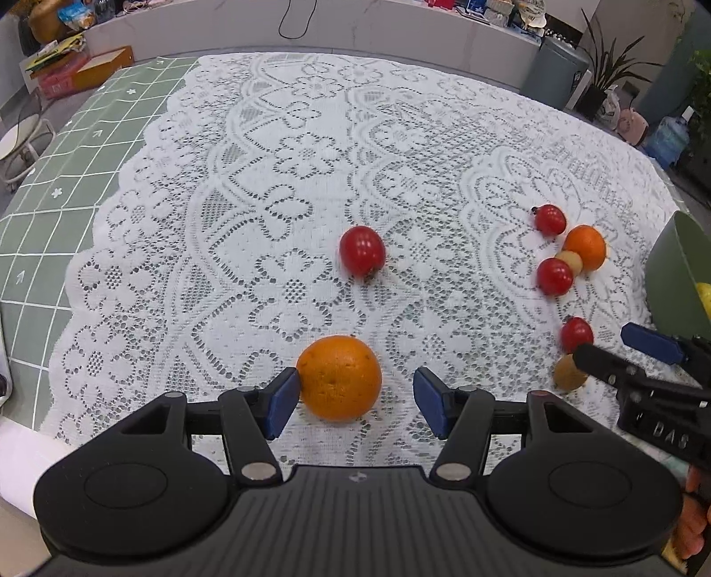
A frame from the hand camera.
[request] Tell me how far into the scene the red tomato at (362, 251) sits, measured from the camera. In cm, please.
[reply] about 21.1 cm
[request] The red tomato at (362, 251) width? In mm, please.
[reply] about 31 mm
